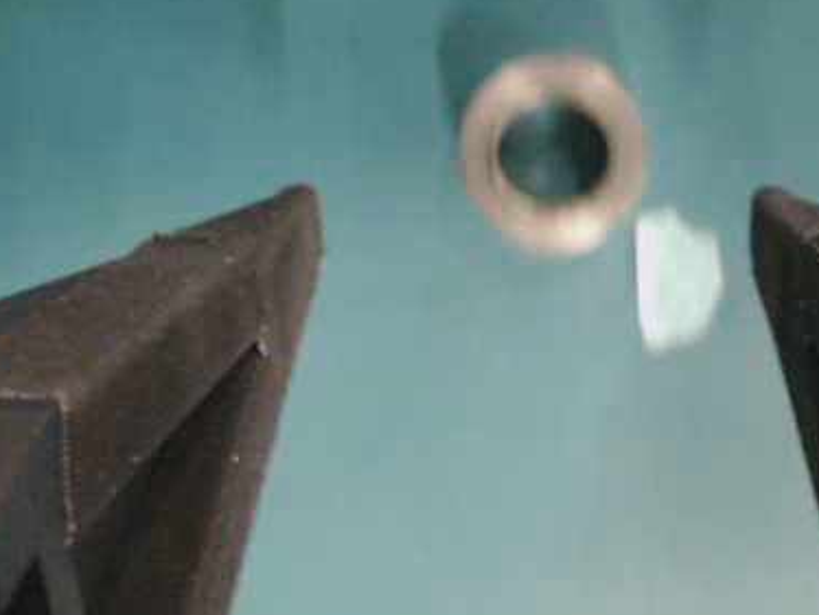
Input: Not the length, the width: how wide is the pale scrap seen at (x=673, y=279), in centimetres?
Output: 1.2 cm
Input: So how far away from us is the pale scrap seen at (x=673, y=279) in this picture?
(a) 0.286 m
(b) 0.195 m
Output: b
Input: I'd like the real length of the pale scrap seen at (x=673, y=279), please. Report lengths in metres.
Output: 0.019 m
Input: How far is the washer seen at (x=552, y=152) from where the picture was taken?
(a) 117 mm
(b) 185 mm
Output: b
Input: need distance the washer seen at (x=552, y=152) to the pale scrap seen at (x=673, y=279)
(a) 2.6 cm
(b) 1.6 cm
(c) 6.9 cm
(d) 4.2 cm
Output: a
